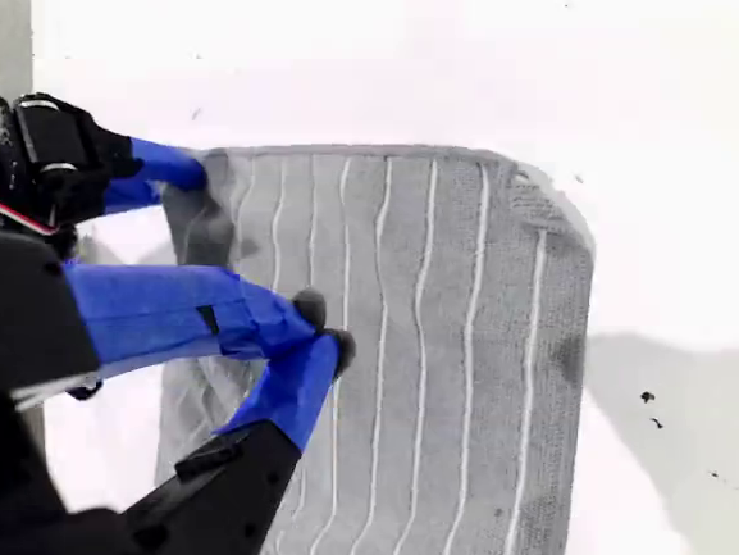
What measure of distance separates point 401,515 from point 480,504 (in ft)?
0.151

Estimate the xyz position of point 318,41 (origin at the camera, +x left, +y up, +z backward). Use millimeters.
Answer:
(23, 105, -261)

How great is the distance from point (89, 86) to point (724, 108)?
1.308 feet

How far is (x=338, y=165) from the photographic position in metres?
0.256

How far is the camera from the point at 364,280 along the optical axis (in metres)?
0.257

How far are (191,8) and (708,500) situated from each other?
32.9cm

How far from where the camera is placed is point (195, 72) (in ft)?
1.068

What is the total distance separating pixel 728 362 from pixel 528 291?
0.218 ft

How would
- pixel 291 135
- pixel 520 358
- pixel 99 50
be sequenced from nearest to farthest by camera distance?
pixel 520 358 < pixel 291 135 < pixel 99 50

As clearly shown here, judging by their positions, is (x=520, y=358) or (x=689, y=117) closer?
(x=689, y=117)

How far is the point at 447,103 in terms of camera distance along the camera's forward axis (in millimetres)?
220

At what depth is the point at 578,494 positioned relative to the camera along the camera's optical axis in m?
0.206

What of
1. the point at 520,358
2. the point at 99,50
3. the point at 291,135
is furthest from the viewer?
the point at 99,50

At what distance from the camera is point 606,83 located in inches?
7.30

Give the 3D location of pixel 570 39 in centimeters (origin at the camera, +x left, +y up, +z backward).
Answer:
(-6.6, 7.8, -19.1)

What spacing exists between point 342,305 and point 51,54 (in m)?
0.345

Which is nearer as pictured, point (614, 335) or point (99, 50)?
point (614, 335)

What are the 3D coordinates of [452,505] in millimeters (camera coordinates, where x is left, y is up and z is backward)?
(-35, -96, -244)

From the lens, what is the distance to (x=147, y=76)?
36.0 centimetres

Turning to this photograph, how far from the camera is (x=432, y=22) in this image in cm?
22.2

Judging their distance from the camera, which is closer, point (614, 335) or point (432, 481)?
point (614, 335)

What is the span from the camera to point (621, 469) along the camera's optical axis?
19.5 centimetres

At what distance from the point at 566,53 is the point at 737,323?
0.100 m
